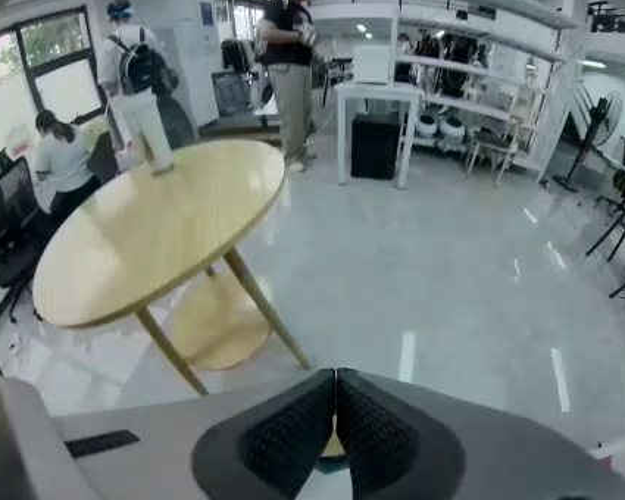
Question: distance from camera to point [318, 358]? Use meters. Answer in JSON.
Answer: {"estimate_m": 0.830}

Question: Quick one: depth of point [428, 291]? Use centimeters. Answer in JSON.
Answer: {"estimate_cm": 99.7}

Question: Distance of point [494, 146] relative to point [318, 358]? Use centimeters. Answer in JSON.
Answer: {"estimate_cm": 219.3}

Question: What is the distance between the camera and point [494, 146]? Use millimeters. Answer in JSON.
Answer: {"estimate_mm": 1490}

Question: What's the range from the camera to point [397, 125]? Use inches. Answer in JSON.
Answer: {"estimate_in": 59.5}

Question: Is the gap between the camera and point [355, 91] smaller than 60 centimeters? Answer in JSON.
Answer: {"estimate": false}

